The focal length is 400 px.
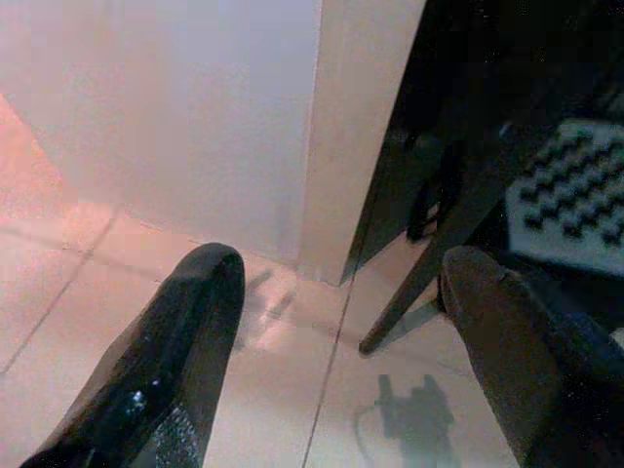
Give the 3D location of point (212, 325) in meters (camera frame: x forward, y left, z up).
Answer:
(0.074, 0.019, -0.018)

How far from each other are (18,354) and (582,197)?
105.9cm

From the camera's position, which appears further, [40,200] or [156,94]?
[40,200]

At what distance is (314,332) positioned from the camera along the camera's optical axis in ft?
2.561

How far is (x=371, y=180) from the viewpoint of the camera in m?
0.592

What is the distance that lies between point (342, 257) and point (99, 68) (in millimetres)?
528

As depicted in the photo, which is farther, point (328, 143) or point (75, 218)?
point (75, 218)

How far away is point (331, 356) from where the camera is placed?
75.8 centimetres

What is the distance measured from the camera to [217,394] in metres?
0.081

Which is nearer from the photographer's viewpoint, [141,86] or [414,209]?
[141,86]

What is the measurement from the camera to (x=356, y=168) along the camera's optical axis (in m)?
0.575

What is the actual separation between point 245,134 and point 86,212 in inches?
20.29

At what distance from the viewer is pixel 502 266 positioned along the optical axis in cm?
8.3

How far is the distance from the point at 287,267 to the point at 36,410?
50.8 cm

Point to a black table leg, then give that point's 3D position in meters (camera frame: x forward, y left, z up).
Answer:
(415,285), at (0.532, -0.142, -0.076)

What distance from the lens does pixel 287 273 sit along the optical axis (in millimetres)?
840

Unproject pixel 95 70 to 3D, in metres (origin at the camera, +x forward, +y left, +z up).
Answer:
(0.541, 0.300, 0.220)

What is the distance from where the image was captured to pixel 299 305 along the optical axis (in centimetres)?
80.6
